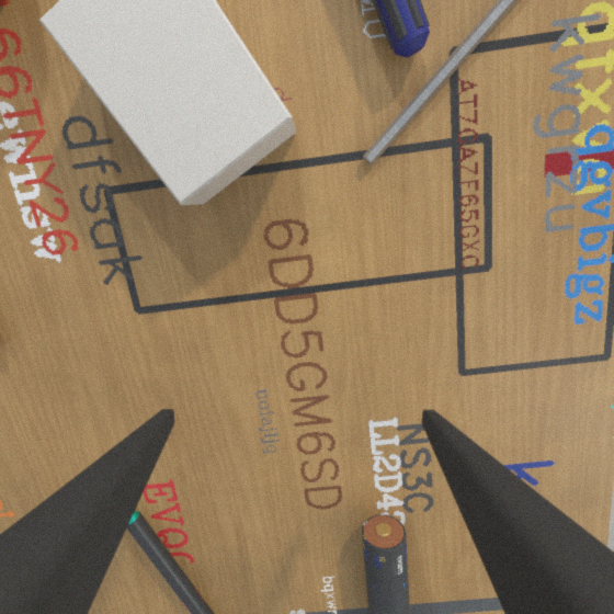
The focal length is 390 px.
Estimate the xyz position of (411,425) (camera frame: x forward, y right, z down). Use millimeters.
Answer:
(184, 49, 56)

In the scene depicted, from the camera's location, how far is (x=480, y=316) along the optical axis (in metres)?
0.17

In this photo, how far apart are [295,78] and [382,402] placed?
14.0 centimetres

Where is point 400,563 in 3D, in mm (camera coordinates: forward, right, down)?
(182, 44, 119)

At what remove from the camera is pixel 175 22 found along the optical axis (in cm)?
11.5

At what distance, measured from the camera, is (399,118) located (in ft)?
0.47

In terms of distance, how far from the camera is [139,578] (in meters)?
0.21

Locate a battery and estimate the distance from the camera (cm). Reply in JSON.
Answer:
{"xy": [386, 565], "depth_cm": 18.0}

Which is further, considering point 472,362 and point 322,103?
point 472,362

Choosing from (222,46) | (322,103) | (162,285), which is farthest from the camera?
(162,285)

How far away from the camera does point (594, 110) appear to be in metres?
0.15

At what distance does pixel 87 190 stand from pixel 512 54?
17.0 cm

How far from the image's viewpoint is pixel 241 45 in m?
0.12

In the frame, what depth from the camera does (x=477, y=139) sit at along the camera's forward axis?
0.15 m

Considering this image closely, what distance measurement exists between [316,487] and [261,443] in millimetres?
36

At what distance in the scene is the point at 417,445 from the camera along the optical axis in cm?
18.7

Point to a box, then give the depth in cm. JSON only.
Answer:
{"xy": [175, 87], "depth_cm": 12.0}

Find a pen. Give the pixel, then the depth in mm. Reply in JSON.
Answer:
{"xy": [167, 565], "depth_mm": 200}

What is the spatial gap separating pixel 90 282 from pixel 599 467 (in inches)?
9.88
